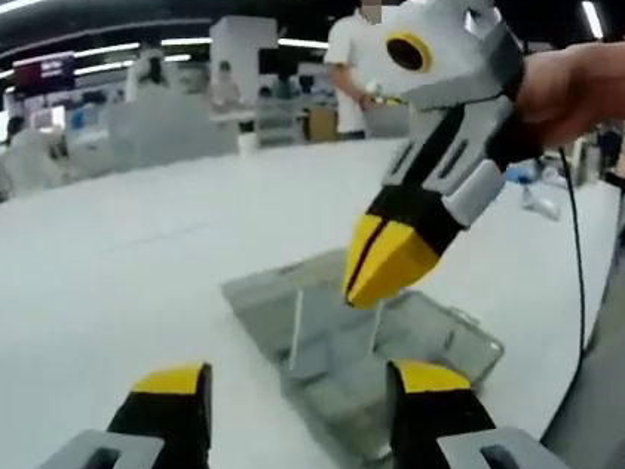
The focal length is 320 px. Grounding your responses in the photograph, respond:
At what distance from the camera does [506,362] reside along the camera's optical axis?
26.7 centimetres

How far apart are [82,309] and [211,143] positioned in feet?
3.372

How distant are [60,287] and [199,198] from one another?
1.302 feet

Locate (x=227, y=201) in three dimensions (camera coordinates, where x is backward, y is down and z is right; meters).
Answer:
(-0.685, -0.074, -0.188)

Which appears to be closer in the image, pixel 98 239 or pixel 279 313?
pixel 279 313

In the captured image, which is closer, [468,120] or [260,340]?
[468,120]

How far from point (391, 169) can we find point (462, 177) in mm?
62

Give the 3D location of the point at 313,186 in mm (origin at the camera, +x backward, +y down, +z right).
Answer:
(-780, -120, 4)

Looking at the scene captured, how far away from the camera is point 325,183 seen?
0.812 m

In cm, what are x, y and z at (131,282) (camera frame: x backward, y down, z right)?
(-38.6, 6.9, -25.1)

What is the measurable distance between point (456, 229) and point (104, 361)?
334 millimetres

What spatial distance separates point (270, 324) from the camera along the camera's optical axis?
0.289 m

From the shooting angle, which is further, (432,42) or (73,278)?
(73,278)

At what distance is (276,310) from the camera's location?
31.0 centimetres

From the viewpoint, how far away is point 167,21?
3648 millimetres

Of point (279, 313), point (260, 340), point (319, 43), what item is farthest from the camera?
point (319, 43)

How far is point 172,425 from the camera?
6.7 cm

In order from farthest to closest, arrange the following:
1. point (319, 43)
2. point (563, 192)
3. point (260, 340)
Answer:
point (319, 43), point (563, 192), point (260, 340)

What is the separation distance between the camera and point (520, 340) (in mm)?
293

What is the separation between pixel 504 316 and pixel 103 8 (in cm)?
524.3

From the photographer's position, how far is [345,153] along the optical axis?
3.870 feet

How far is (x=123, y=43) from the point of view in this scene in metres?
3.537

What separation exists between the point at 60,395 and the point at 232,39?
5.133 m
